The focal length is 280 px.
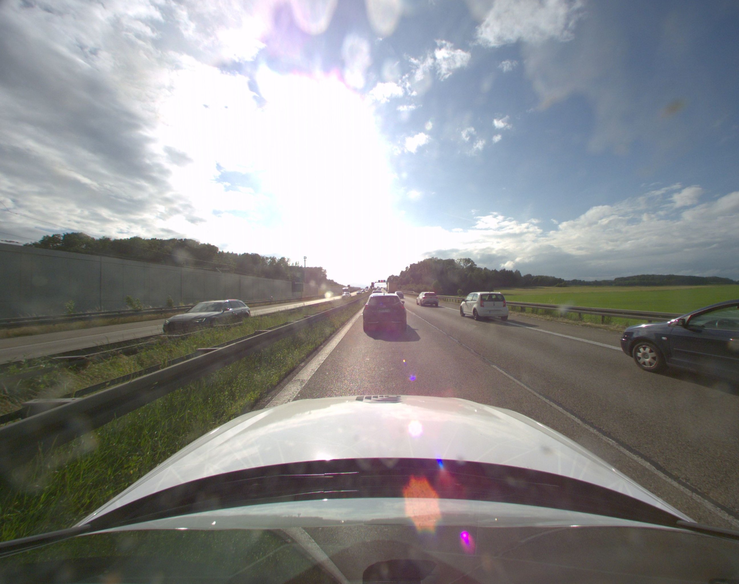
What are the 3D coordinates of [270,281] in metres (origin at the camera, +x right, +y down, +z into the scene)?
(-23.82, -1.98, 63.14)

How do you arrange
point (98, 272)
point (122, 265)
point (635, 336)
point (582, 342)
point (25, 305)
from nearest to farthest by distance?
point (635, 336) < point (582, 342) < point (25, 305) < point (98, 272) < point (122, 265)

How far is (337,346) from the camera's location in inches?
306

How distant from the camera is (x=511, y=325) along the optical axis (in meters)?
11.9

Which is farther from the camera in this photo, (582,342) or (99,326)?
(99,326)

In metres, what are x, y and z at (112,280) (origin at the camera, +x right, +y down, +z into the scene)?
(-24.70, -0.96, 26.02)

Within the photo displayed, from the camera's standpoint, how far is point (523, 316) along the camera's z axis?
15.9m

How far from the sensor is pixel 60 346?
10.2 meters

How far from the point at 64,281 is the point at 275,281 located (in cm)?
4383

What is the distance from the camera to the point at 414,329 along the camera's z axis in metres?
11.0

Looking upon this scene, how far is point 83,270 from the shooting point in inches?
927

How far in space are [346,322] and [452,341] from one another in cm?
707

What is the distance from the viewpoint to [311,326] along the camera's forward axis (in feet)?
30.7

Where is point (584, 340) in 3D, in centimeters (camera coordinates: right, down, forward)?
(616, 147, 812)

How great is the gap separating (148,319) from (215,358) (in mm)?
24269

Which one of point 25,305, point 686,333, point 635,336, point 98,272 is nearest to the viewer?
point 686,333

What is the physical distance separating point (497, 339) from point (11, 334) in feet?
75.8

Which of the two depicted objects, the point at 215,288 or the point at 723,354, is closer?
the point at 723,354

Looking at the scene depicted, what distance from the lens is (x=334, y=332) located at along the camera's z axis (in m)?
10.4

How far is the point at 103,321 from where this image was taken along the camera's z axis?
19.2m

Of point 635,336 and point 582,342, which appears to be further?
point 582,342

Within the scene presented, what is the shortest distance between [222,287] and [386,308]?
41.9 m

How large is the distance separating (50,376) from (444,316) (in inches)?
591
